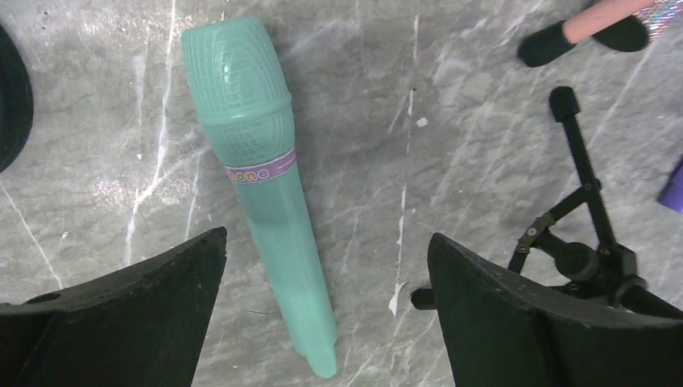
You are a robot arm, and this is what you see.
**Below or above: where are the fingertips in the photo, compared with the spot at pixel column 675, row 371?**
The fingertips appear above the spot at pixel column 675, row 371 in the photo.

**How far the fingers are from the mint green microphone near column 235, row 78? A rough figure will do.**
About 8 centimeters from the mint green microphone near column 235, row 78.

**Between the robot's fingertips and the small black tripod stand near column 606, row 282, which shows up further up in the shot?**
The robot's fingertips are further up in the shot.

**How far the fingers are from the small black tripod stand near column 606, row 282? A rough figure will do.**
About 16 centimeters from the small black tripod stand near column 606, row 282.

